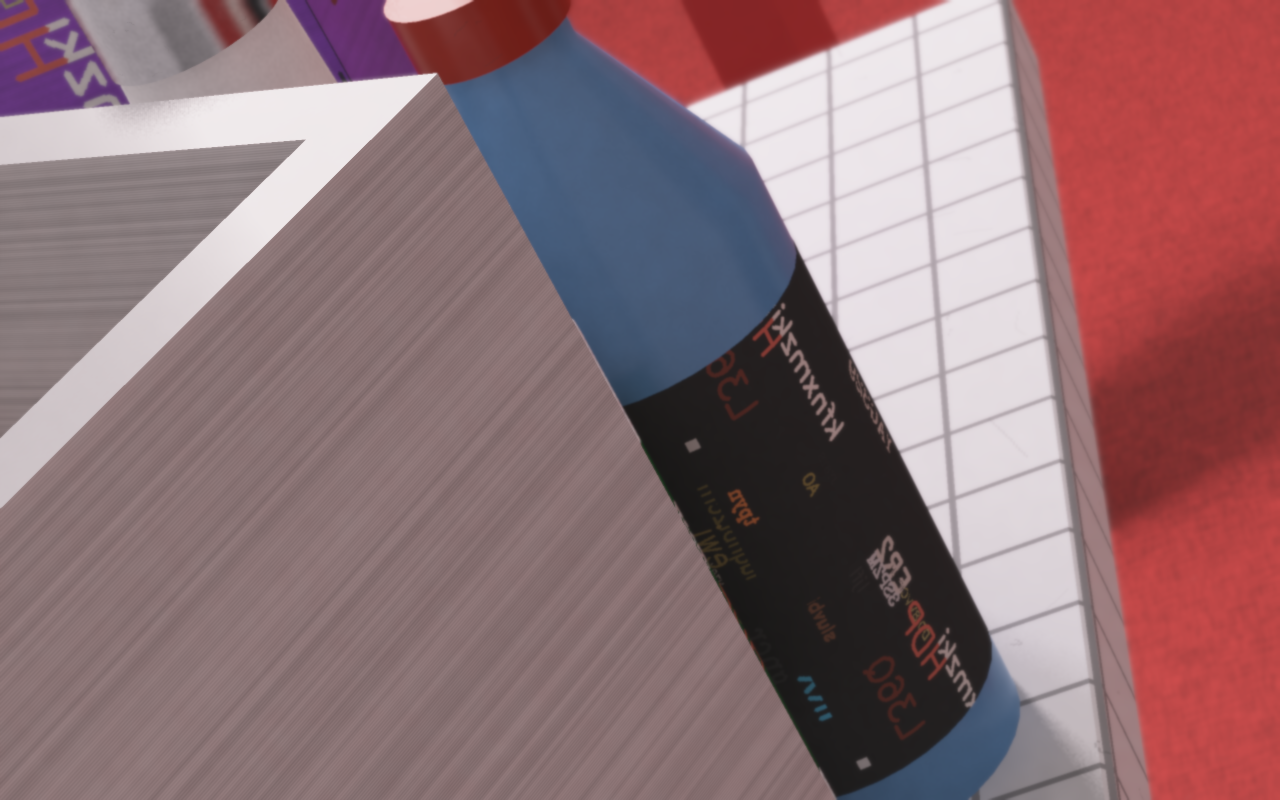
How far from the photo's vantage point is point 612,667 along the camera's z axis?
43.8cm

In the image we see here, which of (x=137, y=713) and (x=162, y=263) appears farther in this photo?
(x=162, y=263)

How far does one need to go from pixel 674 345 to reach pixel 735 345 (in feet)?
0.039

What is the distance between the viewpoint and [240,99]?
438mm

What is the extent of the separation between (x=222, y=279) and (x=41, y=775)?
6.5 cm

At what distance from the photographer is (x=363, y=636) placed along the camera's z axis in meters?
0.404

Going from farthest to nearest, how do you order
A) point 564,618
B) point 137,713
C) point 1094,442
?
1. point 1094,442
2. point 564,618
3. point 137,713

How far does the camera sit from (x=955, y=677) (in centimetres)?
60.2

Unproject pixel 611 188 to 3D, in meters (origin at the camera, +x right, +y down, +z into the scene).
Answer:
(-0.005, -0.036, 0.547)

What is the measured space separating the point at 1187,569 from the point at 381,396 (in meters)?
1.637

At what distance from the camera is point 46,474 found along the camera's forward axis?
368mm

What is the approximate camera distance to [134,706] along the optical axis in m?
0.377

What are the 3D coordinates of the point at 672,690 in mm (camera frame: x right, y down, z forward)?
(5, 41, 447)

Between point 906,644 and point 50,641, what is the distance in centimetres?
25.4

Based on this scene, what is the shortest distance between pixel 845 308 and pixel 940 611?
19.9 centimetres

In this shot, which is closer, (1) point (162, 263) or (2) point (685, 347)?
(1) point (162, 263)

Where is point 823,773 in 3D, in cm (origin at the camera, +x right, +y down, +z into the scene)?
(3.5, 7.0, 59.8)

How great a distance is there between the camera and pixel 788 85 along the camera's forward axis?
0.911m

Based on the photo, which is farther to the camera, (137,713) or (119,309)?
(119,309)

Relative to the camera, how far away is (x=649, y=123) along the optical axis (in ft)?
1.817

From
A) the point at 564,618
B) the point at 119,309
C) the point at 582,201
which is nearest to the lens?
the point at 564,618

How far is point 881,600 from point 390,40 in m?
0.180

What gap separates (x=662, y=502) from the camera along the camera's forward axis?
0.445m
